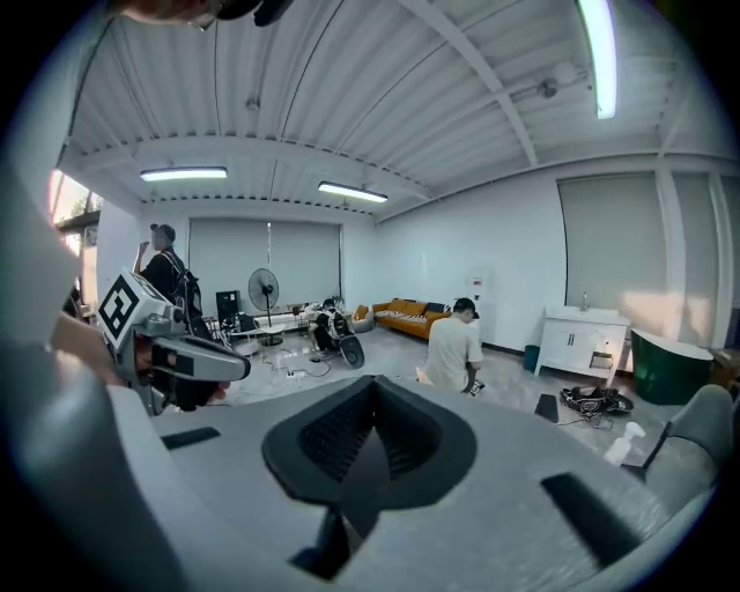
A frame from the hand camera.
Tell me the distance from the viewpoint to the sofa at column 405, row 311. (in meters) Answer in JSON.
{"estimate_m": 3.829}
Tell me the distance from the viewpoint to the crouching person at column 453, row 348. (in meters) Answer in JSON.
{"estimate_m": 1.298}
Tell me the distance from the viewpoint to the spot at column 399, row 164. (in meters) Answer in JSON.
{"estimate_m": 2.360}
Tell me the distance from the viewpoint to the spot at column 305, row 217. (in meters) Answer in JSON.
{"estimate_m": 3.840}
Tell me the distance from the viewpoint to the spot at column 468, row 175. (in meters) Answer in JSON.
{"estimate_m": 2.441}
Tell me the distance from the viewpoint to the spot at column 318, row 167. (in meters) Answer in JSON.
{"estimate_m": 2.028}
